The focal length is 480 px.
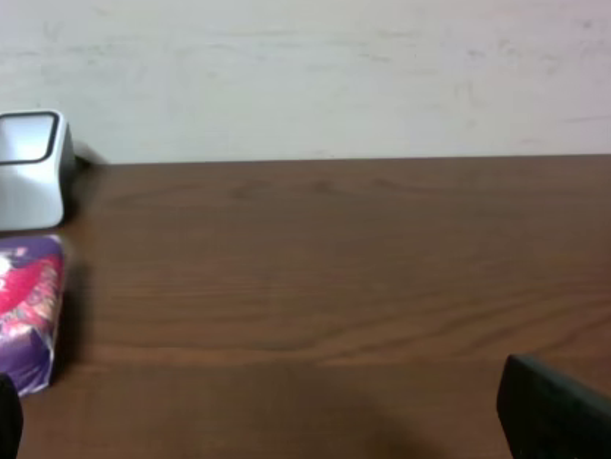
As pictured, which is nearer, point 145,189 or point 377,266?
point 377,266

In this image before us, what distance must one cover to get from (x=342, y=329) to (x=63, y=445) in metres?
0.198

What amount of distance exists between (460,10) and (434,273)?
32.0 centimetres

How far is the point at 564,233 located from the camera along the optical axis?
48.9cm

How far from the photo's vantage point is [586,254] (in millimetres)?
457

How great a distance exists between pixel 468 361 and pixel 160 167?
0.417 metres

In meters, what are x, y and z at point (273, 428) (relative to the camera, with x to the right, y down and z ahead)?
(-0.019, 0.117, 0.276)

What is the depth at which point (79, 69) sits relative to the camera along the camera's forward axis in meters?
0.528

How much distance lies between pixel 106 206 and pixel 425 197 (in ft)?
1.146

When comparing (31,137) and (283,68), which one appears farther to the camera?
(283,68)

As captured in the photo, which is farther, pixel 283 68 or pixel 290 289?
pixel 283 68

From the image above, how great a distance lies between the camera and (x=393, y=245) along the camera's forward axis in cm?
45.5

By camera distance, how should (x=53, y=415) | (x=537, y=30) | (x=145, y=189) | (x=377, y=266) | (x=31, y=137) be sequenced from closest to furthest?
(x=53, y=415)
(x=377, y=266)
(x=31, y=137)
(x=145, y=189)
(x=537, y=30)

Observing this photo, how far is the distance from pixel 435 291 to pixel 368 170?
0.237m

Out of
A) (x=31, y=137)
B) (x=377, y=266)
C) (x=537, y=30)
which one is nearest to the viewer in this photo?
(x=377, y=266)

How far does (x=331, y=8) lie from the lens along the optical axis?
53.5 centimetres

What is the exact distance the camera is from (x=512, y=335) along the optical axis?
35.9 centimetres

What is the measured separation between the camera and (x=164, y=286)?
38.4 cm

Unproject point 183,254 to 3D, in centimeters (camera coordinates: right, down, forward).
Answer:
(-11.2, 2.3, 42.5)

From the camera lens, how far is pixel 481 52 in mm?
583

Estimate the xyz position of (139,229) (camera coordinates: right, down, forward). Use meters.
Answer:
(-0.165, 0.000, 0.457)

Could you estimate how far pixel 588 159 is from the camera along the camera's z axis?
2.154ft

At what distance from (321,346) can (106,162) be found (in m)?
0.403
